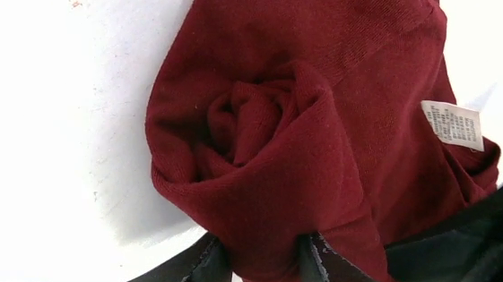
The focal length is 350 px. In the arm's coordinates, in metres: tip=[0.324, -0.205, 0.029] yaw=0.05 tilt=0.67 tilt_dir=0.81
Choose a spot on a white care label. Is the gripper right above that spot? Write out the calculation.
White care label: at (455, 123)
Spot straight below the gripper: (267, 228)
Offset right in the image ~ 0.103 m
Offset up in the image ~ 0.035 m
Image right, in the arm's axes = (cos(yaw), sin(yaw)) = (cos(0.05), sin(0.05)) = (0.999, 0.050)
Image up, in the arm's axes = (-sin(yaw), cos(yaw)) = (-0.050, 0.999)
Move = offset right * image right + offset up * image up = 0.103 * (0.999, 0.050) + 0.035 * (-0.050, 0.999) = (0.101, 0.040) m
New position = tip + move = (0.324, -0.205) + (0.101, 0.040) = (0.425, -0.165) m
Length of the move = sqrt(0.101**2 + 0.040**2) = 0.109 m
Lined up (within 0.02 m)? 0.109 >= 0.02, so no
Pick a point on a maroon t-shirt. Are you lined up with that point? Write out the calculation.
Maroon t-shirt: at (289, 130)
Spot straight below the gripper: (267, 228)
Offset right in the image ~ 0.004 m
Offset up in the image ~ 0.046 m
Image right, in the arm's axes = (cos(yaw), sin(yaw)) = (cos(0.05), sin(0.05)) = (0.999, 0.050)
Image up, in the arm's axes = (-sin(yaw), cos(yaw)) = (-0.050, 0.999)
Move = offset right * image right + offset up * image up = 0.004 * (0.999, 0.050) + 0.046 * (-0.050, 0.999) = (0.002, 0.046) m
New position = tip + move = (0.324, -0.205) + (0.002, 0.046) = (0.326, -0.159) m
Length of the move = sqrt(0.002**2 + 0.046**2) = 0.046 m
Lined up (within 0.02 m)? 0.046 >= 0.02, so no
